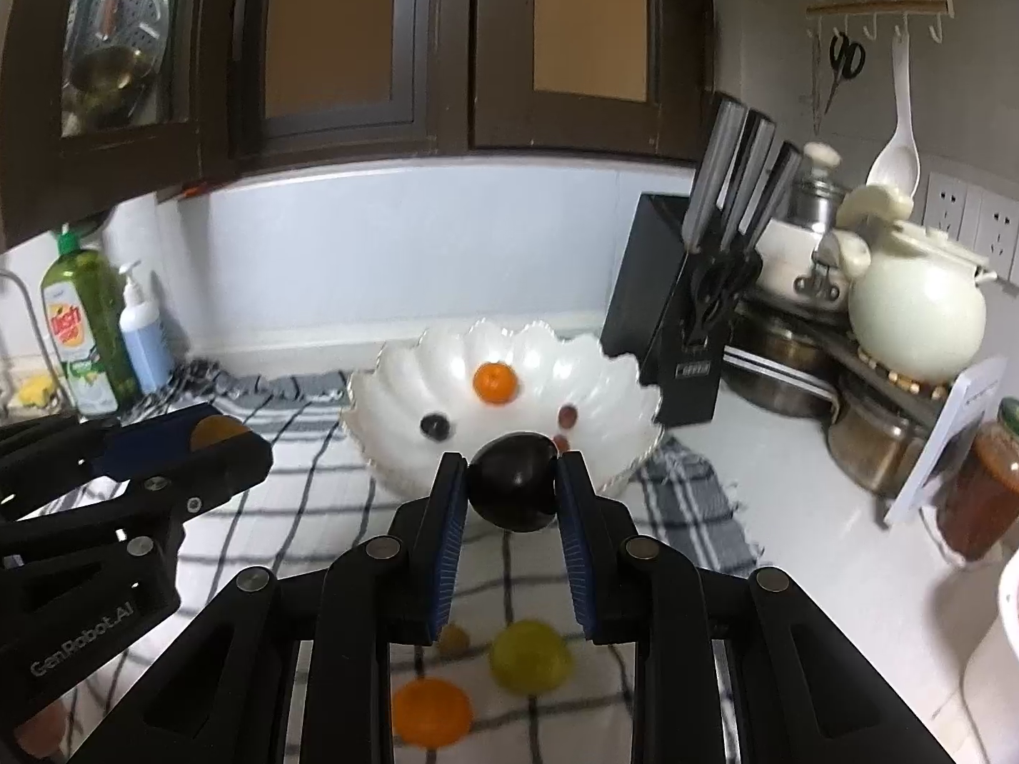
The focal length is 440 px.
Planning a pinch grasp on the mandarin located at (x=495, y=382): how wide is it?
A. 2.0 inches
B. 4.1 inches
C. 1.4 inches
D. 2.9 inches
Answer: A. 2.0 inches
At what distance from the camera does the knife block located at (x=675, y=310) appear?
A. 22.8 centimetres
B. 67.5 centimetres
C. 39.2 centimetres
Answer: C. 39.2 centimetres
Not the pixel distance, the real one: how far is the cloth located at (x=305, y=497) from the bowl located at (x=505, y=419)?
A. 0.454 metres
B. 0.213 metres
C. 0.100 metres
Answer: B. 0.213 metres
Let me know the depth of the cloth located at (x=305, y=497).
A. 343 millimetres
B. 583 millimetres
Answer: A. 343 millimetres
